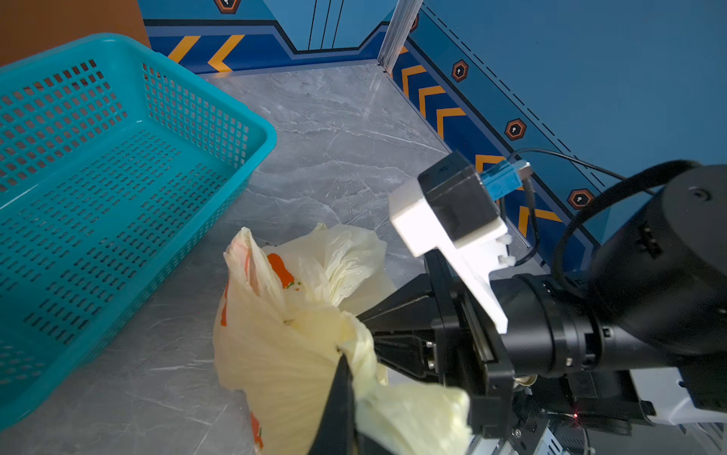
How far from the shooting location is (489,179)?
5.02 inches

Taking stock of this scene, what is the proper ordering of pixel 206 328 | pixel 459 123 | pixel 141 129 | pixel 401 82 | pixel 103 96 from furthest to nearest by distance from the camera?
pixel 401 82, pixel 459 123, pixel 141 129, pixel 103 96, pixel 206 328

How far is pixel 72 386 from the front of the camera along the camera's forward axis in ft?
0.831

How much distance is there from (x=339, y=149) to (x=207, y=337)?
37.7cm

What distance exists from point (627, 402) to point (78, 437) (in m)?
0.580

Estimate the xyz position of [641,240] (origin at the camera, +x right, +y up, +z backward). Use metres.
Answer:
(0.136, -0.008, -0.121)

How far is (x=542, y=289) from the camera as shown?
16.7cm

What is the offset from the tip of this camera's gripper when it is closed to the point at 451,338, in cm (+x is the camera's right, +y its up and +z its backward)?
(5.9, -1.6, -6.2)

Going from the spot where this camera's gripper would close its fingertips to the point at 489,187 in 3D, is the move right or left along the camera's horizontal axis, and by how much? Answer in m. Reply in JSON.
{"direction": "right", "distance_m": 0.067}

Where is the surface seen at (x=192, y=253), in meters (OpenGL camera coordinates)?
(-0.221, -0.038, -0.346)

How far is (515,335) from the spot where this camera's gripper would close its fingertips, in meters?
0.115

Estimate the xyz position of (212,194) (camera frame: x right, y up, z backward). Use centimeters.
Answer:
(-22.0, 4.2, -39.2)

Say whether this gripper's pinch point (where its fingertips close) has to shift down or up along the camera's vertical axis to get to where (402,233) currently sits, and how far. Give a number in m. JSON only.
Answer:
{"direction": "up", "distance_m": 0.045}

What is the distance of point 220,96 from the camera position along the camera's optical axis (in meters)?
0.350

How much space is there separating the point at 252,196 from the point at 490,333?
377 mm

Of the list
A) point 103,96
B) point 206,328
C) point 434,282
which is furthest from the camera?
point 103,96

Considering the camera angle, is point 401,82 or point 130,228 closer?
point 130,228

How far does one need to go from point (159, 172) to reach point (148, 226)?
0.085 metres

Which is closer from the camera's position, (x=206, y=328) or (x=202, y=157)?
(x=206, y=328)

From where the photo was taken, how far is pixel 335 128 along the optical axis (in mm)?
551

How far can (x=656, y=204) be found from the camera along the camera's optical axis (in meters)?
0.119

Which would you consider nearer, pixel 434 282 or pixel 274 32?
pixel 434 282

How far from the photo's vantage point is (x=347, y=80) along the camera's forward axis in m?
0.647

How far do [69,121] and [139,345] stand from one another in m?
0.284

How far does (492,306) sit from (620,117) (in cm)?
56.0

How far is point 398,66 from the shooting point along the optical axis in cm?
77.1

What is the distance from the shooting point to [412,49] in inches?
28.26
